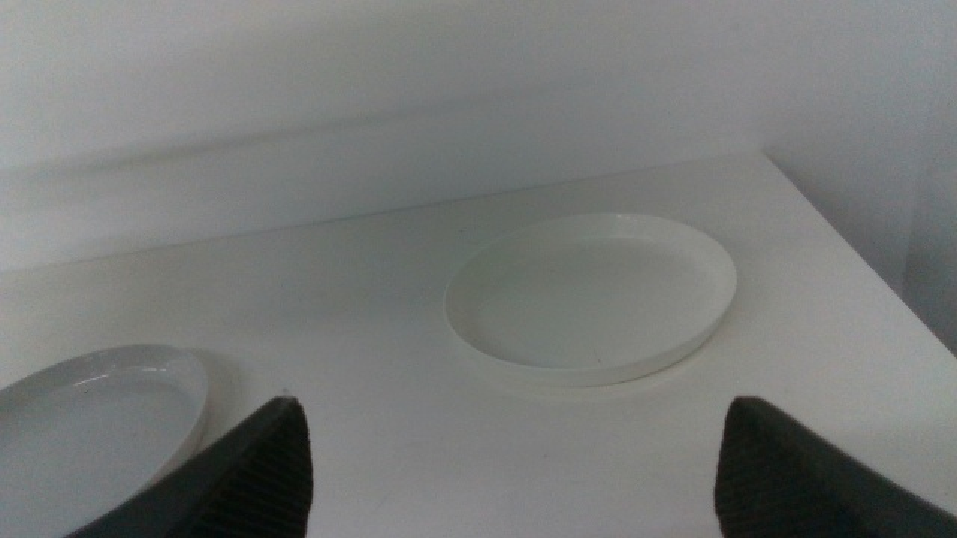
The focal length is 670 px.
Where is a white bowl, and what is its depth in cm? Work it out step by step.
Position in the image: (592, 293)
Opposite edges: (444, 300), (731, 300)
Size in pixels = 731 − 444 = 287 px
Actual size ≈ 18.0 cm
Depth = focal length × actual size / size in pixels = 670 × 18.0 / 287 = 42.0 cm
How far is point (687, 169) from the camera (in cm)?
60.0
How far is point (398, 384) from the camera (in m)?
0.413
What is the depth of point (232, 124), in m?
0.601
